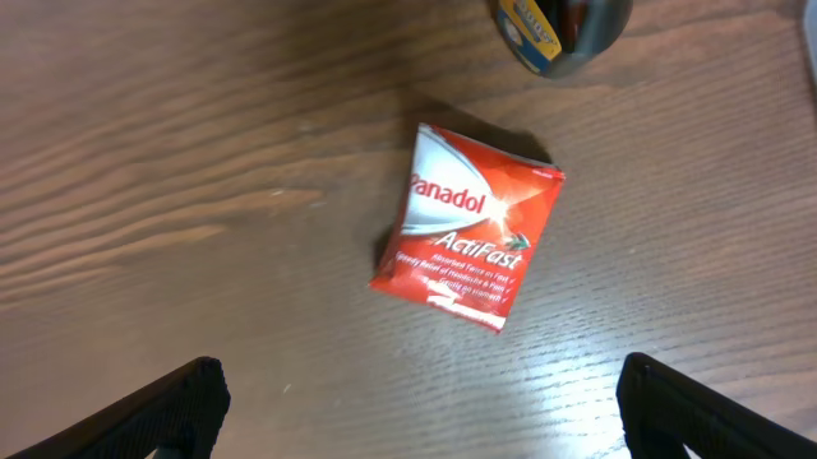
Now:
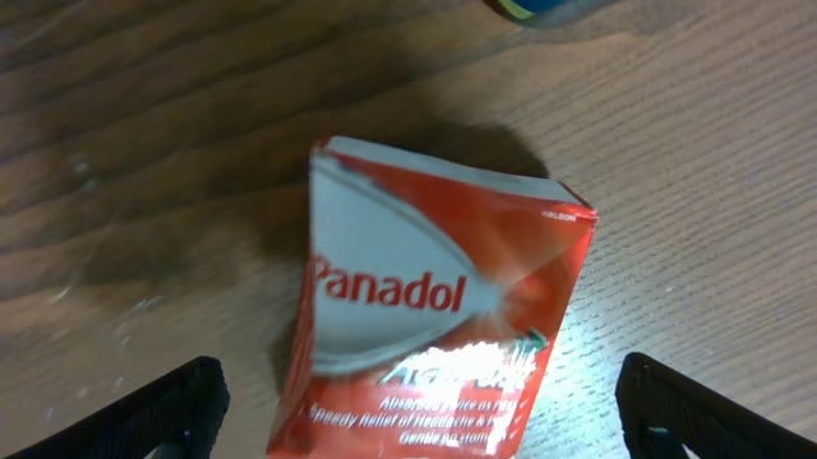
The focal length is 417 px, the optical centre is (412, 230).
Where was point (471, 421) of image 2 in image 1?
[480, 282]
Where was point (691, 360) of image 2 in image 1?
[649, 308]
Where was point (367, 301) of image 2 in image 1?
[434, 198]
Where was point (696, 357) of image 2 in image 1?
[653, 307]
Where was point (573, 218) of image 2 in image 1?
[551, 176]
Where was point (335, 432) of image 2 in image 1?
[406, 268]
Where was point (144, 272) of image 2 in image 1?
[320, 187]
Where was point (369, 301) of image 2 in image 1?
[435, 198]
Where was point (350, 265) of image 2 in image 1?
[429, 179]
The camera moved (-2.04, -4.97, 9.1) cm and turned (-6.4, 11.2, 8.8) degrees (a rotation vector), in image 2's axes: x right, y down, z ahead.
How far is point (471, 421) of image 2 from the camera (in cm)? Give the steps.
Same point in image 1: (480, 282)
Lens distortion: small
Corrected for the turn = (480, 282) rotated by (6.4, -11.2, -8.8) degrees = (401, 230)
Shift in y = 230 - 421 = -191 px
Pixels from centre = 230 - 230 = 0 px
Depth = (focal length * move down - pixels from centre * move ahead) / shift = (417 * (-4.97) - 0 * 9.1) / (-191) = (-2072.49 - 0) / (-191) = -2072.49 / (-191) = 10.9 cm
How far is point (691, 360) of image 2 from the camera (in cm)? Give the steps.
Same point in image 1: (649, 308)
Lens distortion: small
Corrected for the turn = (649, 308) rotated by (6.4, -11.2, -8.8) degrees = (554, 228)
Shift in x = 554 - 691 = -137 px
Pixels from centre = 554 - 412 = 142 px
Depth = (focal length * move right - pixels from centre * move ahead) / shift = (417 * (-2.04) - 142 * 9.1) / (-137) = (-850.68 - 1292.2) / (-137) = -2142.88 / (-137) = 15.6 cm
